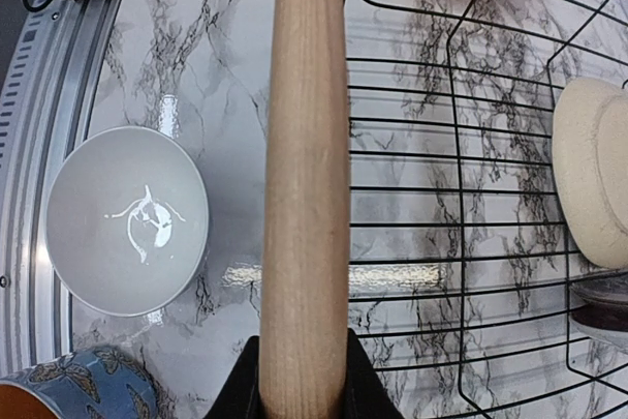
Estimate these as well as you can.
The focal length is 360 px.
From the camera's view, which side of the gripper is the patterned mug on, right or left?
left
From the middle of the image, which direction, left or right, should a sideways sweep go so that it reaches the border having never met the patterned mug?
right
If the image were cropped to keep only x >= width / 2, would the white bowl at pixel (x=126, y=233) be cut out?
yes
